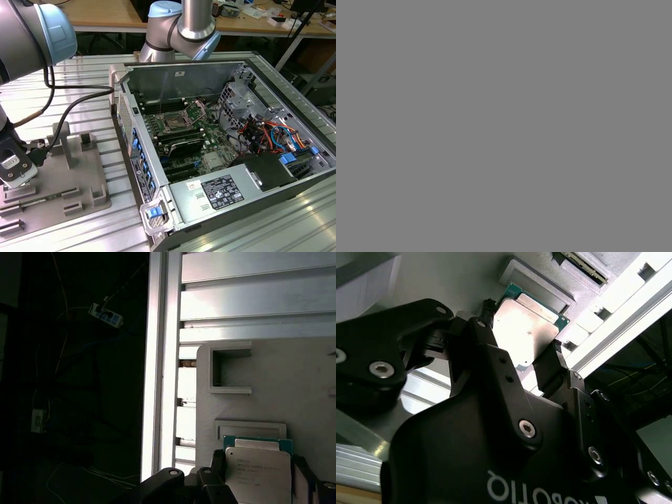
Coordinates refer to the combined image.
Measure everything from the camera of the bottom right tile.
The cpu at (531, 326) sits 0.15 m from the camera.
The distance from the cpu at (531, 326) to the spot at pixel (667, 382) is 1.57 m.
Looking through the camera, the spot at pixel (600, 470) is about 0.07 m away.
